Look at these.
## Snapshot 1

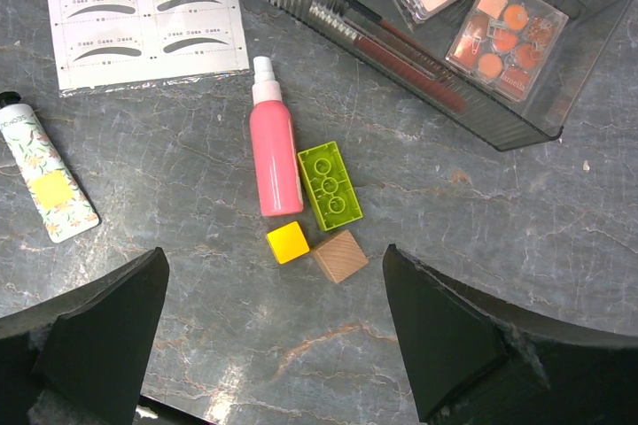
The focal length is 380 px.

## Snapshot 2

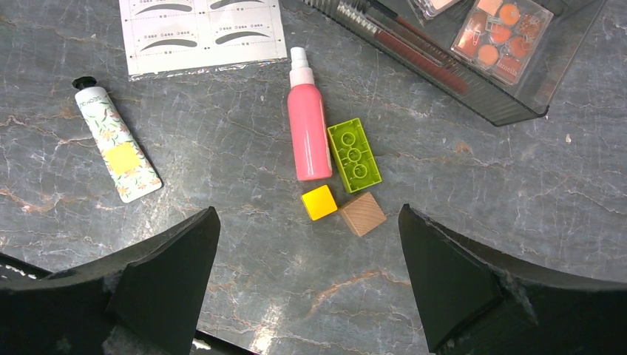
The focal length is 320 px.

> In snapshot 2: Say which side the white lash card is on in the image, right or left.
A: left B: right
A
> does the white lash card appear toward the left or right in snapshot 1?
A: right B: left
B
